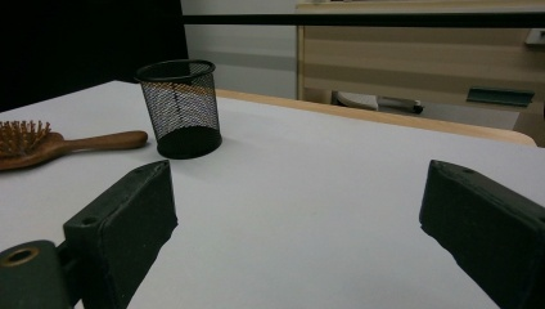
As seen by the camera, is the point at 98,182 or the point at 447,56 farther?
the point at 447,56

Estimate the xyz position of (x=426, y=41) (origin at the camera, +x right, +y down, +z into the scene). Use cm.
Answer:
(67.1, -48.7, 120.3)

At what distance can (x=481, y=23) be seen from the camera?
84.4cm

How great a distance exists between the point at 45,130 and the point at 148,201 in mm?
382

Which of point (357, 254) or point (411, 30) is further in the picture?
point (411, 30)

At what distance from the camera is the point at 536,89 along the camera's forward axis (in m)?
1.104

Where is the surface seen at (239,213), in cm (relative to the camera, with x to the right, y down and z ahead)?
(-2.8, 5.2, 24.7)

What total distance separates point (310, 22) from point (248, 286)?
1.107 metres

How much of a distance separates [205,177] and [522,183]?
0.314 metres

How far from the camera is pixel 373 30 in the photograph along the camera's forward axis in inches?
50.19

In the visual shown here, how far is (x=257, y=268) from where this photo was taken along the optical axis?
0.196m

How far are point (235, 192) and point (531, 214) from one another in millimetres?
232

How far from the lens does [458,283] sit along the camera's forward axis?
0.180 meters

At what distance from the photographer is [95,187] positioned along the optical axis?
0.945 ft

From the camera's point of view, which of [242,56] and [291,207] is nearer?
[291,207]

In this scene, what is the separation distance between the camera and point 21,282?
4.9cm

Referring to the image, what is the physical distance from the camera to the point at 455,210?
0.265 ft

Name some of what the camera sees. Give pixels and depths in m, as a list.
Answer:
- brush [63,146]: 0.343 m
- cup [180,110]: 0.304 m
